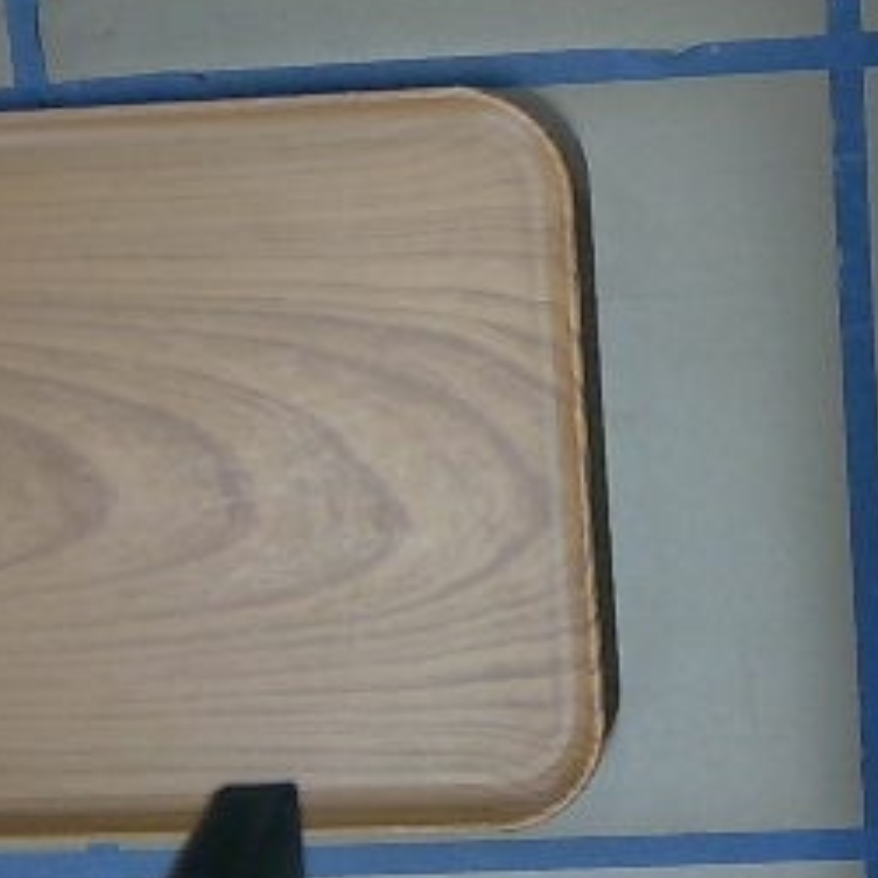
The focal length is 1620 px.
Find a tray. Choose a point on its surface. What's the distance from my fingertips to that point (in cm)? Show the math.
Where the fingertips would meet: pixel (785, 819), depth: about 16.0 cm
Tray: pixel (71, 473), depth: about 49.9 cm
Ahead = object depth - fingertip depth = 49.9 - 16.0 = 33.9 cm
Right of the fingertips: about -19.3 cm
Down from the fingertips: about 1.5 cm
Total distance = sqrt(ahead^2 + right^2 + down^2) = sqrt(33.9^2 + (-19.3)^2 + 1.5^2) = 39.0 cm
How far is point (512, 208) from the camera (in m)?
0.483
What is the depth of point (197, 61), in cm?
48.5
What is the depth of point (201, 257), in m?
0.490
